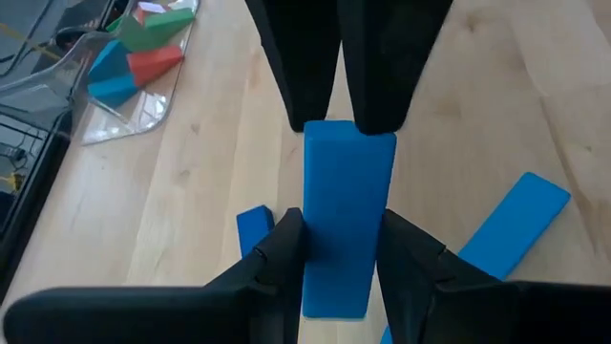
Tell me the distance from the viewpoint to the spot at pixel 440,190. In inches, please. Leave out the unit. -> 8.0
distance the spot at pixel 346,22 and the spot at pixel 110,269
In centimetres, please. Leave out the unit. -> 30.3
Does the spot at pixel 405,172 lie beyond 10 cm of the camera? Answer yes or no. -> yes
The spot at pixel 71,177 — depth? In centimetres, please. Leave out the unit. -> 36.2
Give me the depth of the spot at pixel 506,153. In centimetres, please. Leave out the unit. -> 19.7
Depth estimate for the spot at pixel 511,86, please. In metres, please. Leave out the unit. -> 0.215
